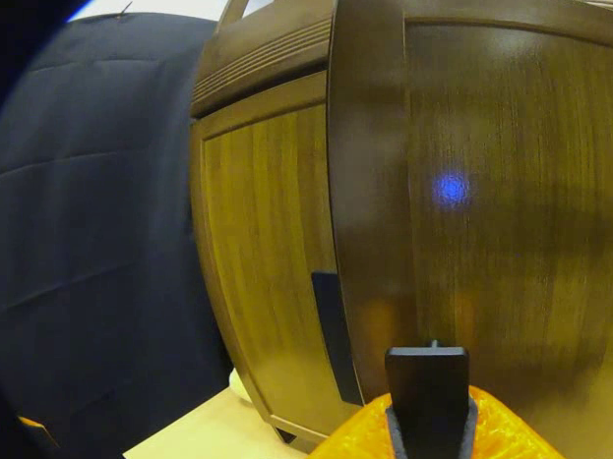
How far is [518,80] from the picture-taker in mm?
117

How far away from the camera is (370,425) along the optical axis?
9.0 centimetres

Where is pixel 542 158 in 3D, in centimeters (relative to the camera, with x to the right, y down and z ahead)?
(11.2, -4.5, 12.1)

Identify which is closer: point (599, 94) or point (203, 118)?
point (599, 94)

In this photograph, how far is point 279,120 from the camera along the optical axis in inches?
11.08

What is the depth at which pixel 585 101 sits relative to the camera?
0.10 m

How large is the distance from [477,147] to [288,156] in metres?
0.18

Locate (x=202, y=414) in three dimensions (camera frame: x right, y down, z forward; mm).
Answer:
(-306, 464, 615)

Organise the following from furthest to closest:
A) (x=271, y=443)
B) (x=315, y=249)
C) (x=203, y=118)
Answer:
(x=271, y=443)
(x=203, y=118)
(x=315, y=249)

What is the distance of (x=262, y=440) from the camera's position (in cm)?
50.8

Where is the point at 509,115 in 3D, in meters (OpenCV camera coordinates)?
(0.093, -0.069, 0.124)

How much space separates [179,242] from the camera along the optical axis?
38.62 inches

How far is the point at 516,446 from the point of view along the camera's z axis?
56 mm

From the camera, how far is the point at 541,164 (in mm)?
122

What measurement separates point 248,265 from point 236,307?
8.0cm

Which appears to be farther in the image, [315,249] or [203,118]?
[203,118]

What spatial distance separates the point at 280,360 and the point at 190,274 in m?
0.73

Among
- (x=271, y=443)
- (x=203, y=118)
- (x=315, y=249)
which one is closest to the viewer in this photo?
(x=315, y=249)

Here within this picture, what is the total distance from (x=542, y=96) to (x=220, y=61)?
1.183 feet

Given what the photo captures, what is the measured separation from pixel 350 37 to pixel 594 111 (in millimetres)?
129

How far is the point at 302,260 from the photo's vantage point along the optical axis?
29.4cm

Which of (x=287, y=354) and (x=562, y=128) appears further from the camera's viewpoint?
(x=287, y=354)

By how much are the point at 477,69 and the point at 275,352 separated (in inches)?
14.88
